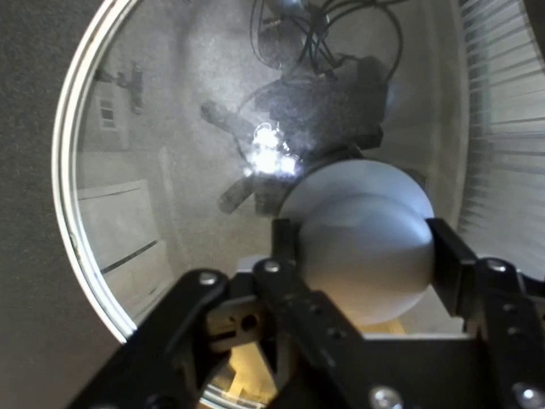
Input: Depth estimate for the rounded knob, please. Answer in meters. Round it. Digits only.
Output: 0.15
